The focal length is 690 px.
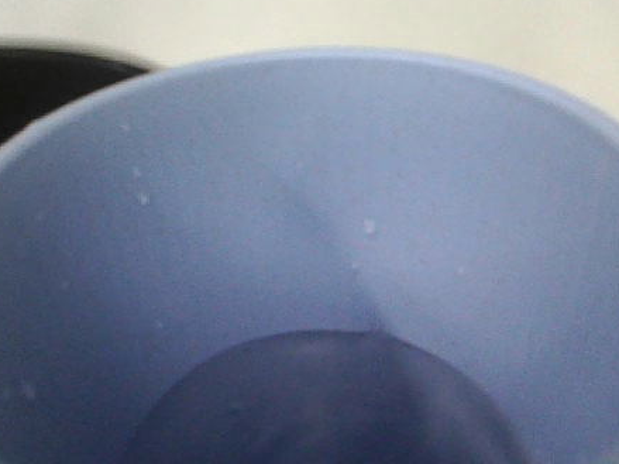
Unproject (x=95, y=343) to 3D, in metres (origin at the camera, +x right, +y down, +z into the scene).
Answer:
(-0.034, 0.018, 0.113)

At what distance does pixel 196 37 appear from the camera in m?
0.529

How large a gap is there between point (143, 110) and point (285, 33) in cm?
38.6

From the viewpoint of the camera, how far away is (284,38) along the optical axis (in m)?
0.481

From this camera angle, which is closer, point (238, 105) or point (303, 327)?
point (238, 105)

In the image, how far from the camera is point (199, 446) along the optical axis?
0.127 metres

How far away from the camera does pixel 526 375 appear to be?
121mm

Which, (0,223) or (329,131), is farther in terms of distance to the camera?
(329,131)

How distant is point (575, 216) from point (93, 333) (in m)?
0.082

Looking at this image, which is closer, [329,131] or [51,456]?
[51,456]

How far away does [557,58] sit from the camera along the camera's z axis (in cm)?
37.8

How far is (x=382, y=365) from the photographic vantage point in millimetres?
136

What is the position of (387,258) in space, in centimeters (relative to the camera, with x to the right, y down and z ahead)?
(1.5, 0.5, 13.0)

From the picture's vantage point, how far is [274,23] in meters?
0.481

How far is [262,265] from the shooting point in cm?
12.9

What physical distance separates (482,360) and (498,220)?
0.087ft

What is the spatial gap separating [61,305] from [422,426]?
6.9 centimetres

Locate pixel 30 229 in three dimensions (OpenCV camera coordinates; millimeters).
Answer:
(-41, 0, 103)

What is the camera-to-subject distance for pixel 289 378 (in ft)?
0.443

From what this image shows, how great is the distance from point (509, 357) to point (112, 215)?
7.3cm
